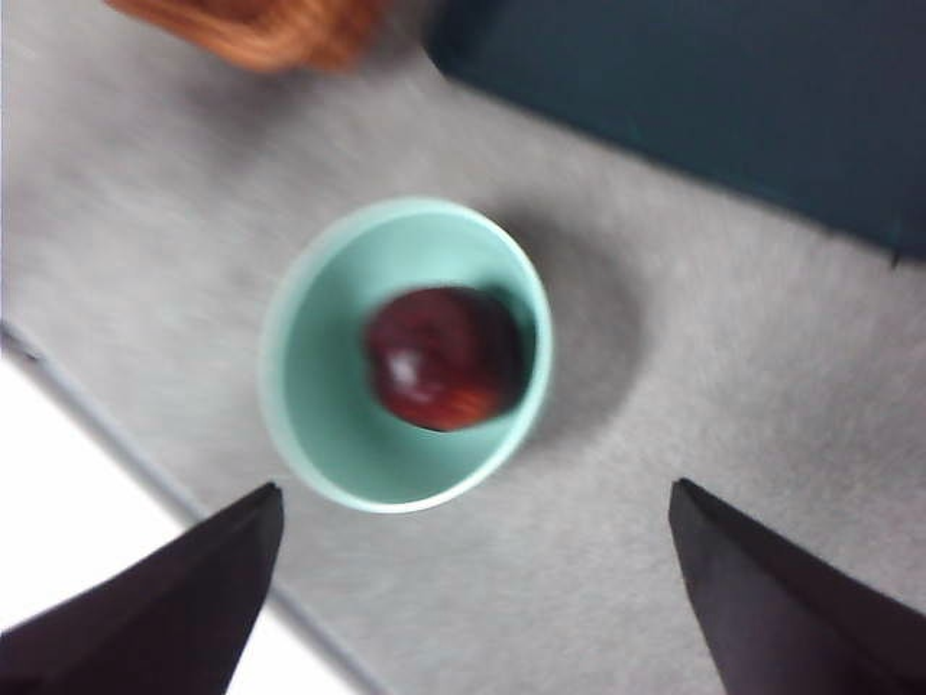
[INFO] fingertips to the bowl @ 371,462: 150mm
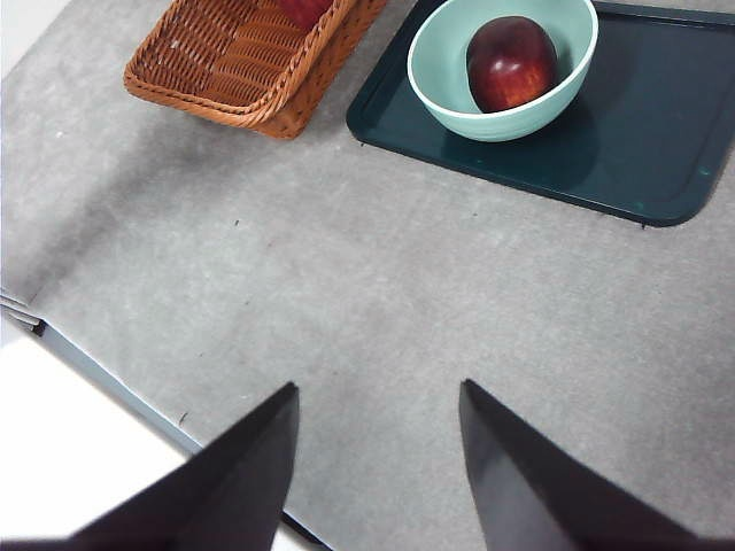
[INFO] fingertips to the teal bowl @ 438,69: 311mm
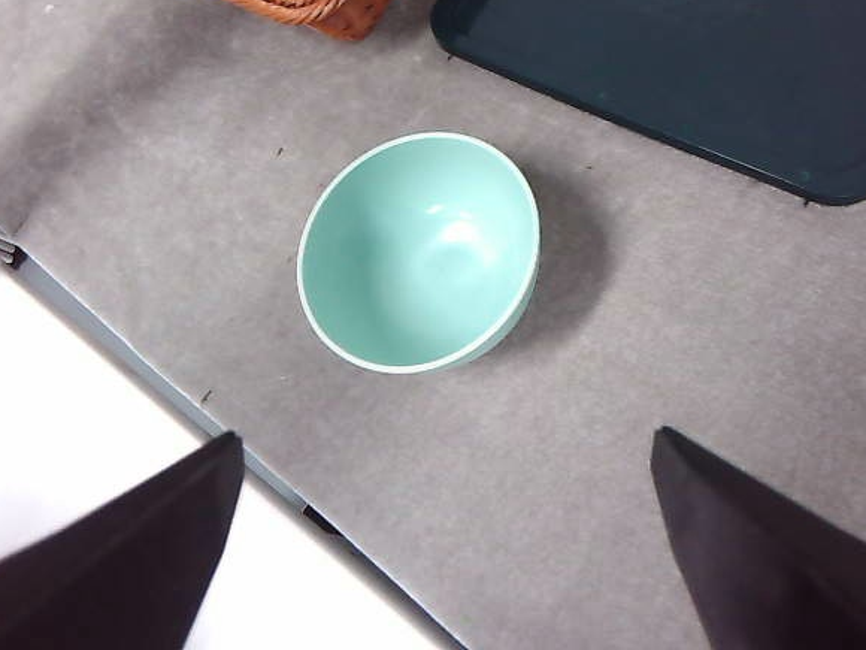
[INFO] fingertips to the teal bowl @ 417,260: 247mm
